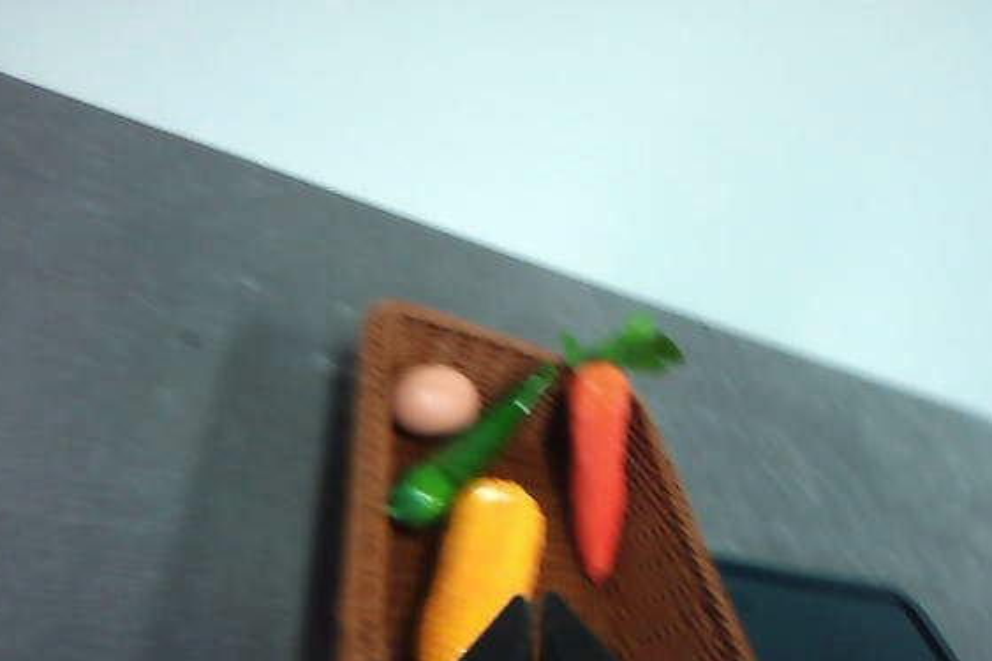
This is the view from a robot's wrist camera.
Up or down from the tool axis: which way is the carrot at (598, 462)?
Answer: For pointing at the carrot at (598, 462), the required vertical shift in the gripper frame is down.
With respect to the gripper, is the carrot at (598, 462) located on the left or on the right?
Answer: Looks like right.
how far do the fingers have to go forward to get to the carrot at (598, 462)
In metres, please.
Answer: About 0.34 metres along the axis.
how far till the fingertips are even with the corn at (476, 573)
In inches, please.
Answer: It's 8 inches.
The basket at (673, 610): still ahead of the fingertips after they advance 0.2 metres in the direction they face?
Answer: yes
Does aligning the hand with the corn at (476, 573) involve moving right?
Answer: no
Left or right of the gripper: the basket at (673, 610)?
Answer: Right, judging by the image.
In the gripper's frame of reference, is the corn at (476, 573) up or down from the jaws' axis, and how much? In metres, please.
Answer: The up/down offset of the corn at (476, 573) from the tool axis, in gripper coordinates, is 0.12 metres down.
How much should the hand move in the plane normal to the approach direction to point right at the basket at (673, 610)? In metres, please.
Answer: Shift 0.07 metres to the right and 0.17 metres down.
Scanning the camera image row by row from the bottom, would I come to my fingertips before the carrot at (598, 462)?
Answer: Yes.
